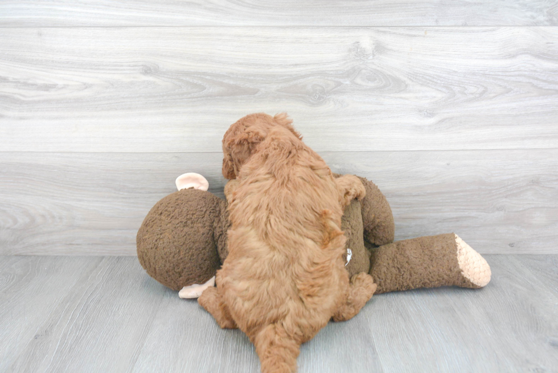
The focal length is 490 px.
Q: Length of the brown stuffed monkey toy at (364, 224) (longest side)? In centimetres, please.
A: 52.0 cm
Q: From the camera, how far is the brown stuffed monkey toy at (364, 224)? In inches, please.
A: 29.9 in
